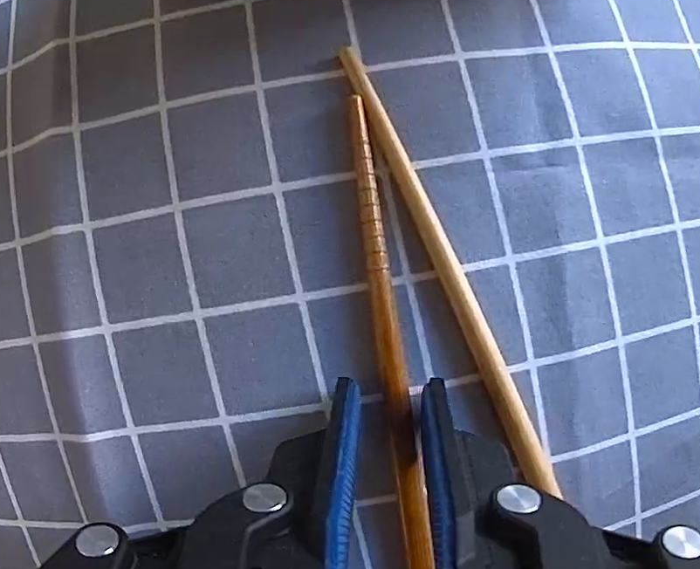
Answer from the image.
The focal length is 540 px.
<question>I want to know how far pixel (636, 450) is from the camera. Give it in inches. Use a full sentence.</question>
<answer>In this image, the depth of pixel (636, 450) is roughly 5.1 inches.</answer>
<question>How much distance separates the camera from pixel (638, 494) in inches? Use a full sentence.</question>
<answer>The range from the camera to pixel (638, 494) is 5.1 inches.</answer>
<question>Estimate depth: pixel (421, 71). Give it in inches. Use a full sentence.</question>
<answer>In camera coordinates, pixel (421, 71) has a depth of 5.1 inches.</answer>
<question>From where this photo was taken, how far away is pixel (342, 39) in inches? Use a full sentence.</question>
<answer>The camera depth at pixel (342, 39) is 5.1 inches.</answer>
